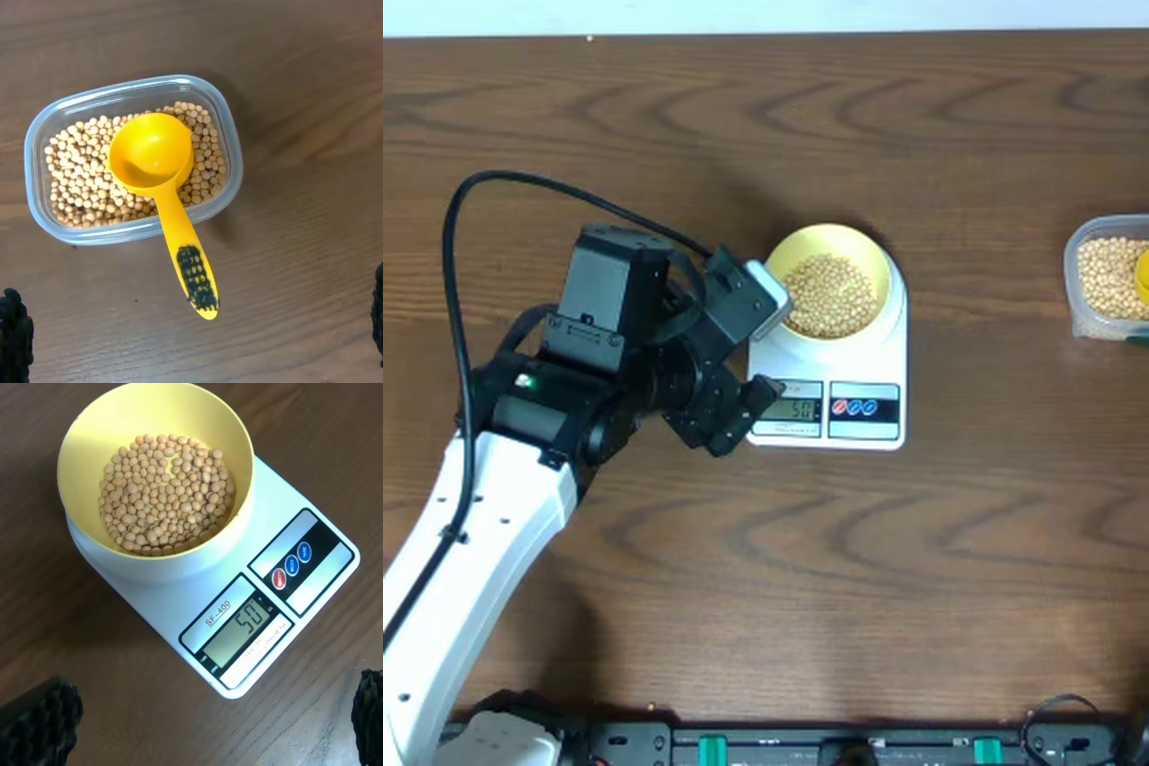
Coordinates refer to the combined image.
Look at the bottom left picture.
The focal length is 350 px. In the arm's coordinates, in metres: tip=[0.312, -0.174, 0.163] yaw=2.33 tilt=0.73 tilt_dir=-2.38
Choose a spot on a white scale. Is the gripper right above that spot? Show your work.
White scale: at (268, 600)
Spot straight below the gripper: (216, 681)
Offset right in the image ≈ 0.039 m
Offset up in the image ≈ 0.058 m
Image right, in the arm's axes = (cos(yaw), sin(yaw)) = (cos(2.33), sin(2.33)) = (-0.688, 0.725)
Image up, in the arm's axes = (-sin(yaw), cos(yaw)) = (-0.725, -0.688)
Move = offset right × image right + offset up × image up = 0.039 × (-0.688, 0.725) + 0.058 × (-0.725, -0.688) = (-0.069, -0.012) m
Target = tip + move = (0.312, -0.174) + (-0.069, -0.012) = (0.243, -0.186) m
Distance to move = √((-0.069)² + (-0.012)²) = 0.070 m
Lined up (within 0.02 m)? 0.070 ≥ 0.02, so no
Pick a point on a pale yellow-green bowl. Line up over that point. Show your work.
Pale yellow-green bowl: at (156, 481)
Spot straight below the gripper: (216, 681)
Offset right in the image ≈ -0.044 m
Offset up in the image ≈ 0.138 m
Image right, in the arm's axes = (cos(yaw), sin(yaw)) = (cos(2.33), sin(2.33)) = (-0.688, 0.725)
Image up, in the arm's axes = (-sin(yaw), cos(yaw)) = (-0.725, -0.688)
Move = offset right × image right + offset up × image up = -0.044 × (-0.688, 0.725) + 0.138 × (-0.725, -0.688) = (-0.070, -0.127) m
Target = tip + move = (0.312, -0.174) + (-0.070, -0.127) = (0.242, -0.301) m
Distance to move = √((-0.070)² + (-0.127)²) = 0.145 m
Lined up before the move (within 0.02 m)? 0.145 ≥ 0.02, so no
